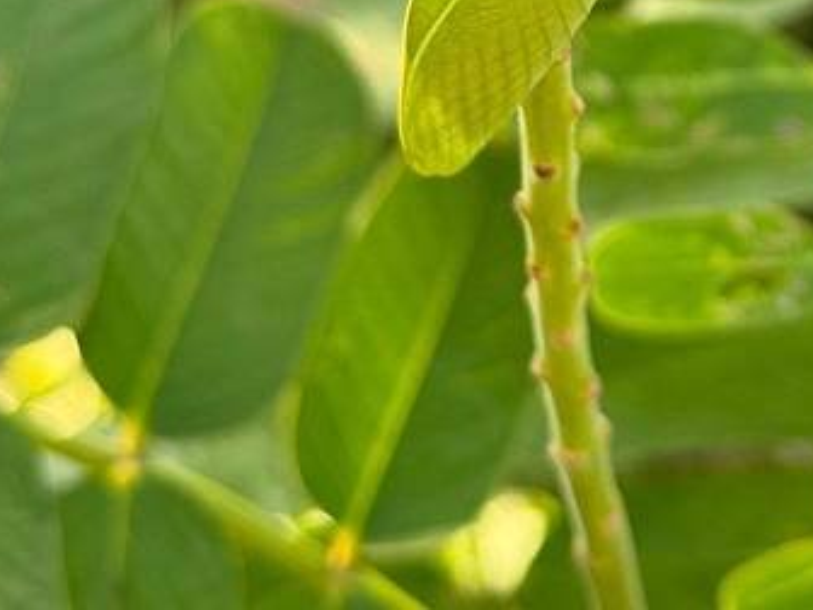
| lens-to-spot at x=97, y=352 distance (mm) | 373 |
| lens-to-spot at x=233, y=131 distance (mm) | 389 |
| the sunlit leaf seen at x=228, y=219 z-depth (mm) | 381 |
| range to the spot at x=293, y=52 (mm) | 397 |
